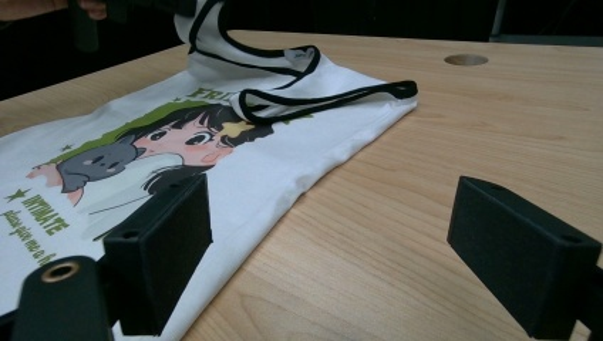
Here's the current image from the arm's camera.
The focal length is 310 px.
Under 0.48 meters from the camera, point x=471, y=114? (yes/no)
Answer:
yes
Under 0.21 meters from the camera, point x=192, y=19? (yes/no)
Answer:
no
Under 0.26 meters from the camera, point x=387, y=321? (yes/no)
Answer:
yes
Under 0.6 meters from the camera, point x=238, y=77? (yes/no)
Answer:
yes
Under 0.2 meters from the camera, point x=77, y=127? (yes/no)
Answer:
no
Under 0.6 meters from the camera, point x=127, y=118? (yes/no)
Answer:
yes
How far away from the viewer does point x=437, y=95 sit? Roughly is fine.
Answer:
0.31 meters or so.
